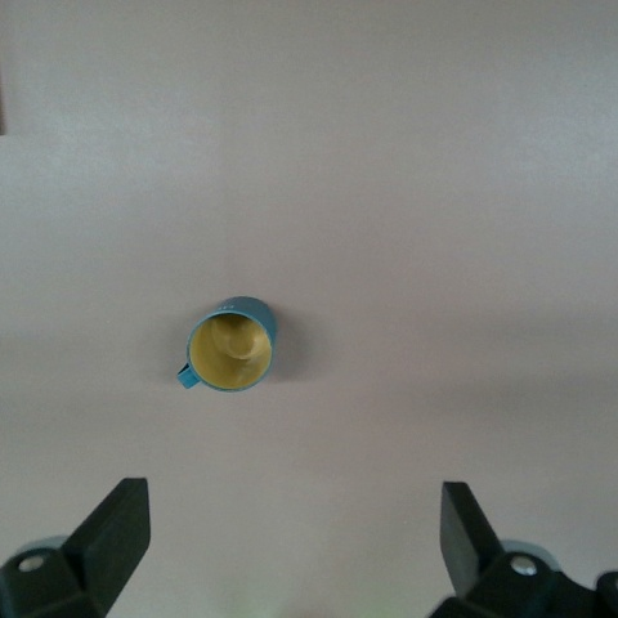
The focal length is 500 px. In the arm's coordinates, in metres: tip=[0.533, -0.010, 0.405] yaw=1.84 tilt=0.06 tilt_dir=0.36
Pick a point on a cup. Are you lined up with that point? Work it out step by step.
Cup: at (231, 346)
Spot straight below the gripper: (317, 300)
Offset right in the image ~ -0.100 m
Offset up in the image ~ -0.052 m
Image right, in the arm's axes = (cos(yaw), sin(yaw)) = (cos(1.84), sin(1.84)) = (-0.266, 0.964)
Image up, in the arm's axes = (-sin(yaw), cos(yaw)) = (-0.964, -0.266)
Move = offset right * image right + offset up * image up = -0.100 * (-0.266, 0.964) + (-0.052) * (-0.964, -0.266) = (0.077, -0.083) m
Target = tip + move = (0.533, -0.010) + (0.077, -0.083) = (0.610, -0.093) m
Length of the move = sqrt(0.077**2 + (-0.083)**2) = 0.113 m
Lined up (within 0.02 m)? 0.113 >= 0.02, so no
